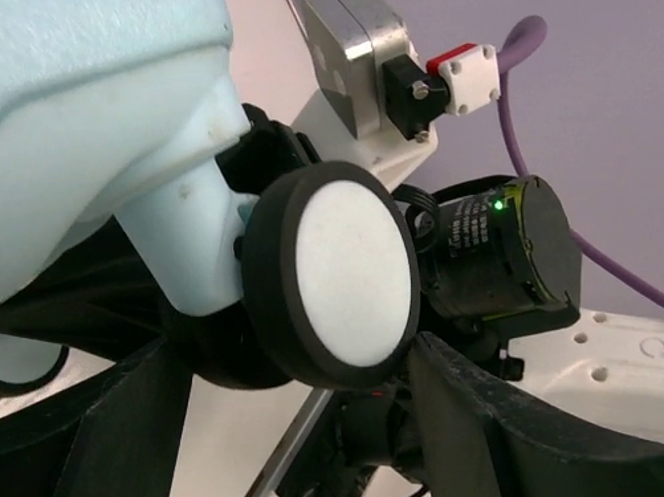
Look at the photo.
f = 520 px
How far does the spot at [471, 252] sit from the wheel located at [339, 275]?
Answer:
About 11.0 cm
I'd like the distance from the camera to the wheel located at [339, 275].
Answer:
About 12.8 cm
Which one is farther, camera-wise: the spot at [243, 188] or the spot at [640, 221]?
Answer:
The spot at [640, 221]
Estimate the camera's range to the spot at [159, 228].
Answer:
About 12.1 cm
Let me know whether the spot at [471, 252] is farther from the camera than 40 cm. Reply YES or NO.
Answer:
NO
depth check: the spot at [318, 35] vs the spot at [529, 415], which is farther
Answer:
The spot at [318, 35]
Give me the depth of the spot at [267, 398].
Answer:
About 41.8 cm
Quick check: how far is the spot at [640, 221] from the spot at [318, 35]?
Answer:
About 49.8 cm
